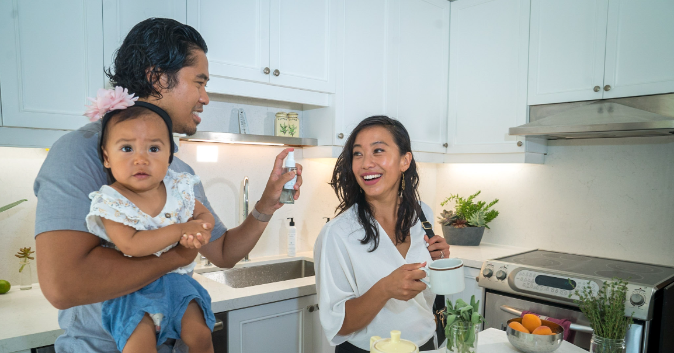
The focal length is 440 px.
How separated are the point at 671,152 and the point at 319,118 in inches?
80.3

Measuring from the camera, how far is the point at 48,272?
0.84 m

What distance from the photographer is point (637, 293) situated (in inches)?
79.9

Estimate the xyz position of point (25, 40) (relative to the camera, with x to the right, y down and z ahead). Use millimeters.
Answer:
(-1128, -494, 1604)

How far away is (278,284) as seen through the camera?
2102 millimetres

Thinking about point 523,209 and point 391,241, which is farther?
point 523,209

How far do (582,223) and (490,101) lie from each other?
99cm

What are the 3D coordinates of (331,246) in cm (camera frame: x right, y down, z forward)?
(-2, 24, 154)

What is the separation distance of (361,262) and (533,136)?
1.82m

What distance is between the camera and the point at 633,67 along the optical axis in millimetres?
2383

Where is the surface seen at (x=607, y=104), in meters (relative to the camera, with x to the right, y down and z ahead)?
(1.53, -0.41, 2.49)

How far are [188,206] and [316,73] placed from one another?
1508 millimetres

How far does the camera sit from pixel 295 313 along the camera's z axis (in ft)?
6.88

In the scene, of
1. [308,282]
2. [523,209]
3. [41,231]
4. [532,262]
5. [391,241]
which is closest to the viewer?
[41,231]

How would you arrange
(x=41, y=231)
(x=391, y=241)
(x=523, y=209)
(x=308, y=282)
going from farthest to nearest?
1. (x=523, y=209)
2. (x=308, y=282)
3. (x=391, y=241)
4. (x=41, y=231)

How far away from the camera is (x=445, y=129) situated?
10.5 feet

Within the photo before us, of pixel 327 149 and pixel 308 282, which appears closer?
pixel 308 282

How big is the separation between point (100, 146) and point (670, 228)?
9.61ft

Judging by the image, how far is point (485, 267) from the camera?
251cm

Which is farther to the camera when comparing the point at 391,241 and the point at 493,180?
the point at 493,180

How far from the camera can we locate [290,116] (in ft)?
8.50

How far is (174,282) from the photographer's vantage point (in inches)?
42.6

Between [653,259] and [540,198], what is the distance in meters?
0.72
